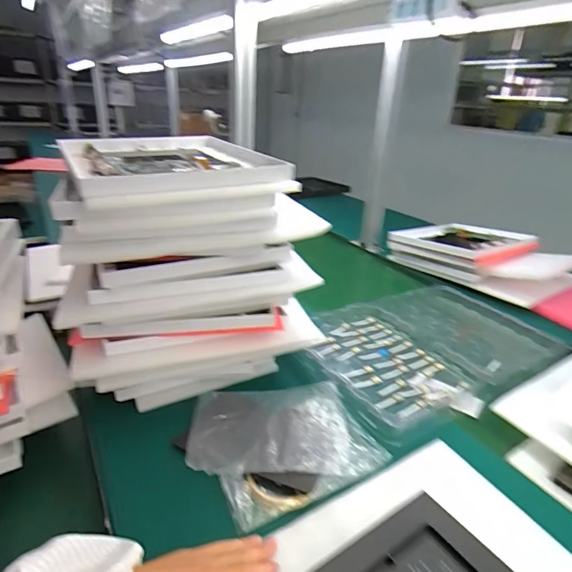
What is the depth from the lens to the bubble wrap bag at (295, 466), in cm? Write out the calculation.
Opposite edges: (188, 467), (336, 388)
Real span parallel to the image plane ≈ 22.3 cm
Span in the image = sqrt((336 - 188)^2 + (467 - 388)^2) = 168 px
Focal length ≈ 400 px
Distance = focal length * real span / span in the image = 400 * 22.3 / 168 = 53.1 cm
